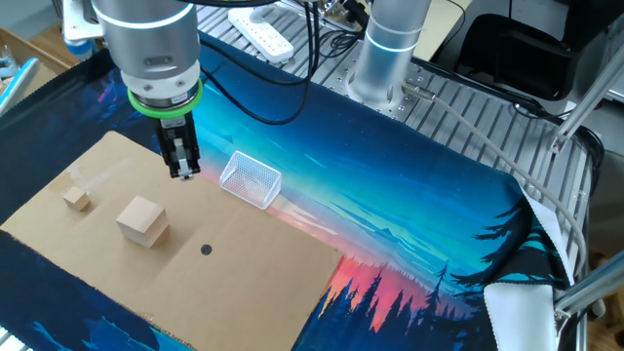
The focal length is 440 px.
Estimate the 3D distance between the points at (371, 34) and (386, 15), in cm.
7.0
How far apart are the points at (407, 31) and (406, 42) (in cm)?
3.0
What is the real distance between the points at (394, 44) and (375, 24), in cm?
6.0
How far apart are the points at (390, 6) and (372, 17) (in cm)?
6.4
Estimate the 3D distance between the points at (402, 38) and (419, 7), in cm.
7.8
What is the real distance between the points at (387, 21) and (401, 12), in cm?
3.8
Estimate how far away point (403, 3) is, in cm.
92.7
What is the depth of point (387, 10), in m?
0.95
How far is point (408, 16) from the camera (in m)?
0.95
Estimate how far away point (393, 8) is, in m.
0.94
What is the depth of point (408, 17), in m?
0.95
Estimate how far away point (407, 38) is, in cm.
99.4
